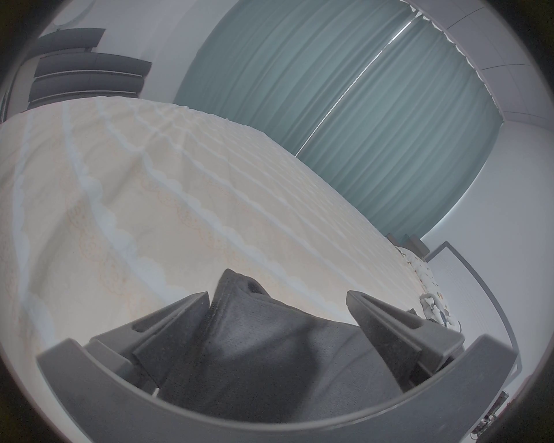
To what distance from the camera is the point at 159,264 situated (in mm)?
85

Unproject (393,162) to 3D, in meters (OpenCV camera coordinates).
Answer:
(1.084, -0.549, 1.111)

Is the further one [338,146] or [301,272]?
[338,146]

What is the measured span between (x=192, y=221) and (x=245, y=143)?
425mm

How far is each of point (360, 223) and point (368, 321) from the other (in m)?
0.697

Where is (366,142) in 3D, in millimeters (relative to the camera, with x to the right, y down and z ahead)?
(794, -705, 1115)

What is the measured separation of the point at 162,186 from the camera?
13.1 centimetres

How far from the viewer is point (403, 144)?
100.6 cm

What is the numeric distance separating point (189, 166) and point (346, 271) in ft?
0.979

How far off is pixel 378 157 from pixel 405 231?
35.73 inches

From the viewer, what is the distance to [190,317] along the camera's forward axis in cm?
6.6

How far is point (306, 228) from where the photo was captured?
262 millimetres

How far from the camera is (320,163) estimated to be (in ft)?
4.283

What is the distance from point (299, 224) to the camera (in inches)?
10.06

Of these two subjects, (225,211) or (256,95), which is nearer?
(225,211)

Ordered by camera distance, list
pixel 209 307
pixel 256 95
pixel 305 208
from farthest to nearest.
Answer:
pixel 256 95 → pixel 305 208 → pixel 209 307

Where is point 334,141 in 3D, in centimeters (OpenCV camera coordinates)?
(51.6, -71.9, 118.7)

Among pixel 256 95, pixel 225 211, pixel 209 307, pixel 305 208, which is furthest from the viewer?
pixel 256 95

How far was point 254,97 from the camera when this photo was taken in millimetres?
1168

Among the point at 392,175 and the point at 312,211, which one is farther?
the point at 392,175

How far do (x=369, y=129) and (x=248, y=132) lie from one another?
3.585 ft

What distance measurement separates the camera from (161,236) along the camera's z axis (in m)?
0.099

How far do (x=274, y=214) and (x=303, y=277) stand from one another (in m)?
0.104
